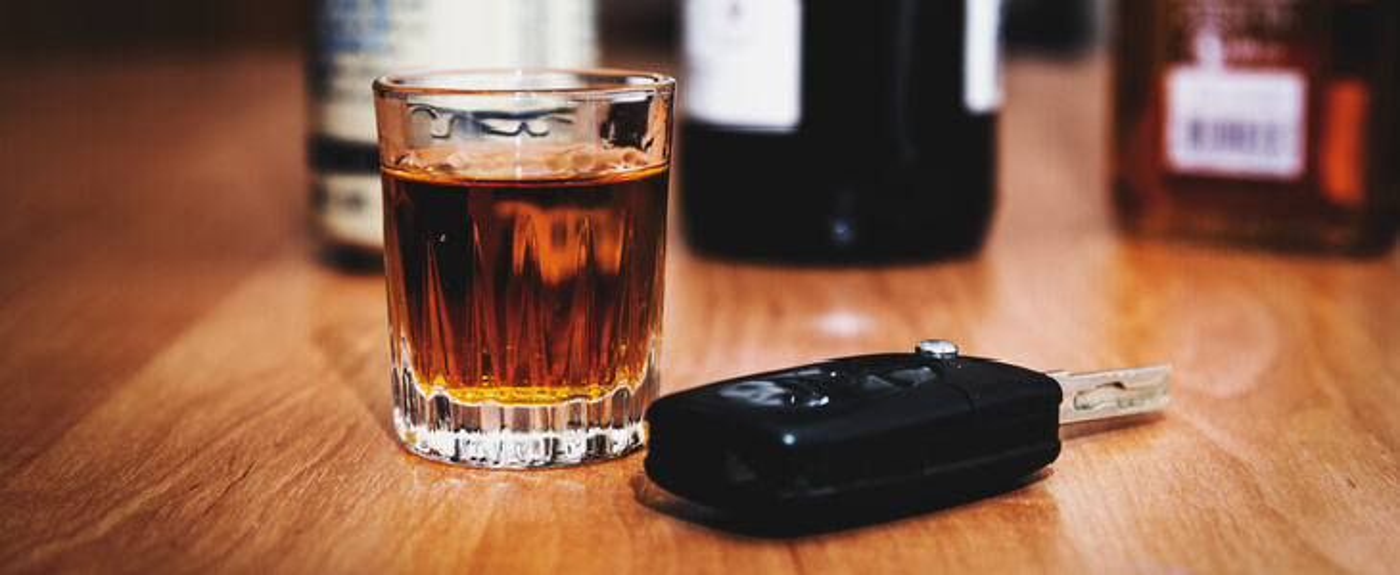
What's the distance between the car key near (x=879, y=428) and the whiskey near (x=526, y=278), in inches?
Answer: Best guess: 3 inches.
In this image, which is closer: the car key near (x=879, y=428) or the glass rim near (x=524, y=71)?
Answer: The car key is the nearer one.
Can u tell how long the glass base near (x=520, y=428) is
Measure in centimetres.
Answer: That's around 4 centimetres.
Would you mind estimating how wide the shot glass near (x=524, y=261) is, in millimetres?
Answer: Approximately 46 millimetres.
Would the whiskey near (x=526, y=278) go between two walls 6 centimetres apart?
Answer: yes
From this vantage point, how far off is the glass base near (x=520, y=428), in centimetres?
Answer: It's roughly 39 centimetres from the lens.
